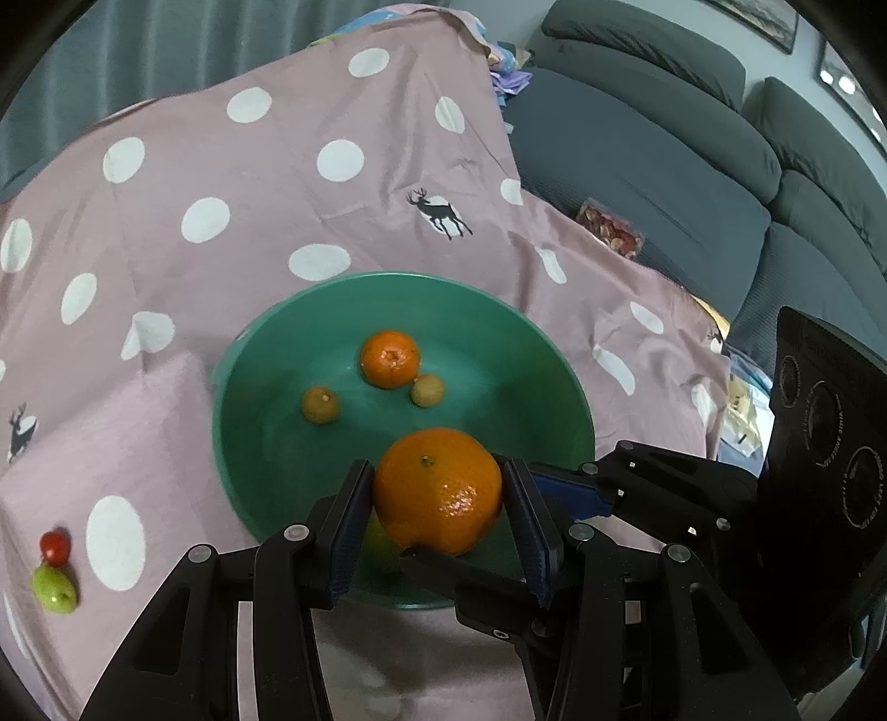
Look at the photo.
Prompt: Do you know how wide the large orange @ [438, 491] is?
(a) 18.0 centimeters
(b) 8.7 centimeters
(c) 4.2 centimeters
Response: c

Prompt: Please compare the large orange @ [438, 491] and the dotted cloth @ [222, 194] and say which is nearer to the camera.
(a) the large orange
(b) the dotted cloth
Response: a

